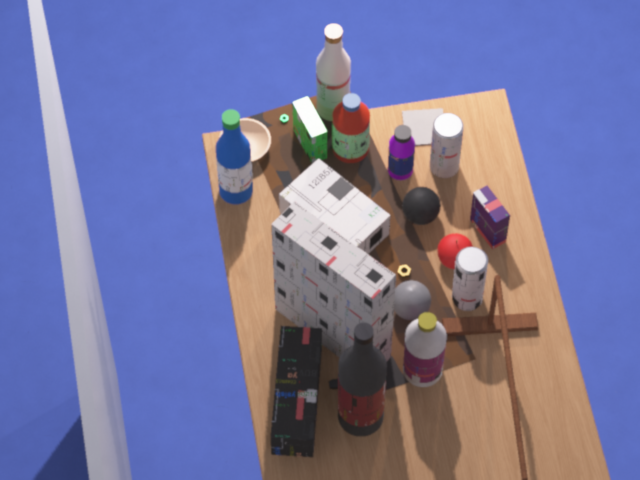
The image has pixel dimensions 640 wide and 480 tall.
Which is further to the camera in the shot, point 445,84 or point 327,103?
point 445,84

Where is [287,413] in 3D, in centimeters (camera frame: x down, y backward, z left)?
(28.0, -320.8, 5.2)

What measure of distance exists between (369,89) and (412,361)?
1572 mm

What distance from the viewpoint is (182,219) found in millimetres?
4534

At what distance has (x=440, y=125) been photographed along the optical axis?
3410mm

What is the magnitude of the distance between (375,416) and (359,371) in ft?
0.507

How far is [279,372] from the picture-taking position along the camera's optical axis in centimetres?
324.5

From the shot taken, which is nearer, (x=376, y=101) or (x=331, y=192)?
(x=331, y=192)

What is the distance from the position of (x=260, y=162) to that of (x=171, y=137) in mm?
1146

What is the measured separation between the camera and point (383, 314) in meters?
3.160

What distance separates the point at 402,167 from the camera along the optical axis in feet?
11.397

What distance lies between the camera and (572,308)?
441.6 centimetres

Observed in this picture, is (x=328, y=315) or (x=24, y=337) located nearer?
(x=328, y=315)

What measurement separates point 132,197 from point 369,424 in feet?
4.871

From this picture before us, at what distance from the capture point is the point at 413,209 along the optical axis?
3416 mm

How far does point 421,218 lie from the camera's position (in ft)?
11.220

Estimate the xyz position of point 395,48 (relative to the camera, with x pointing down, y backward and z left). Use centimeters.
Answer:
(-45.9, -477.2, -18.1)
